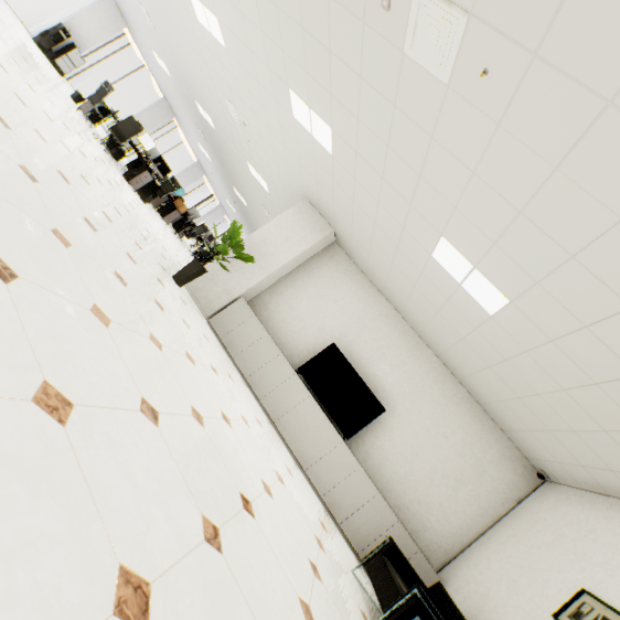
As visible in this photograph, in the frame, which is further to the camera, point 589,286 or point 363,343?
point 363,343

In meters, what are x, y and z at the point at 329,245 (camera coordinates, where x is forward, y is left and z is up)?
(7.27, -0.39, 1.33)

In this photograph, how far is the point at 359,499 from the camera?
5.31m

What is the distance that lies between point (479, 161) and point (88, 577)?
3.38 meters

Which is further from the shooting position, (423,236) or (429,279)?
(429,279)

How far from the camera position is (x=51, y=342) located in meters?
1.60

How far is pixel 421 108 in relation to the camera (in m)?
3.03

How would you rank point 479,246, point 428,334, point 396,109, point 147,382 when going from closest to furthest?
point 147,382 → point 396,109 → point 479,246 → point 428,334

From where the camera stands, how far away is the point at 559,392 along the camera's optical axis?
390 cm

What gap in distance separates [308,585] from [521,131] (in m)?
3.57

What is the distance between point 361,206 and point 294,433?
3.67 metres

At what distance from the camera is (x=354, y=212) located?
556 centimetres

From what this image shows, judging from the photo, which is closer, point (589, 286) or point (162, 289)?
point (589, 286)

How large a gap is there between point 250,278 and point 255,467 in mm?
4018

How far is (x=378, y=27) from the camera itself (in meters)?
2.87

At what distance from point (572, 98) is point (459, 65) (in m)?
0.82

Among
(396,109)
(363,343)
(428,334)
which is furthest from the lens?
(363,343)

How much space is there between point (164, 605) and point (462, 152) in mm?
3409

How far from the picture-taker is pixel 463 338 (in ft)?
16.5

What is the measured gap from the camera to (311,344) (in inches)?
261

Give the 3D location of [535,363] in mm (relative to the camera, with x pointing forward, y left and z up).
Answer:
(3952, -2455, -581)

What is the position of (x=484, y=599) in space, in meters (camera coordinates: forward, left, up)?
(4.20, -2.01, -3.34)

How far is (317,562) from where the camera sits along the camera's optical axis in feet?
10.6
